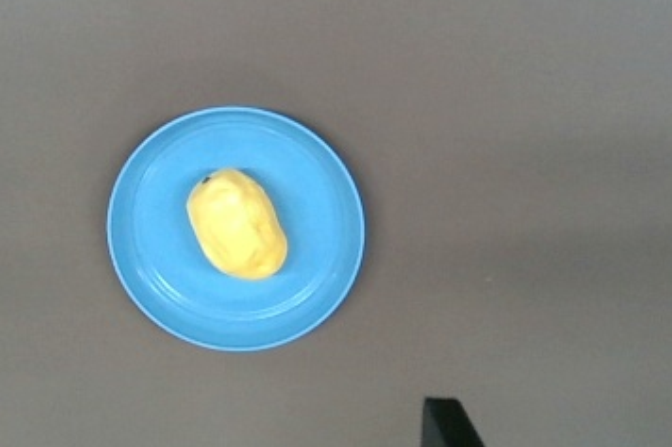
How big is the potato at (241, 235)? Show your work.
Real size ≈ 8.8 cm
Endpoints: (210, 174), (263, 278)
Size in the image = √((263 - 210)² + (278 - 174)²) = 117 px
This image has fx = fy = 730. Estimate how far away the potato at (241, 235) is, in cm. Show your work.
Distance = focal length · real size / size in the image = 730 · 8.8 / 117 = 54.9 cm
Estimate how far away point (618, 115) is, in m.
0.544
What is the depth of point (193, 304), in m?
0.587
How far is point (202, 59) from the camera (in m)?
0.554
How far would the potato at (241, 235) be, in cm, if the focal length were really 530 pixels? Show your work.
Distance = focal length · real size / size in the image = 530 · 8.8 / 117 = 39.9 cm
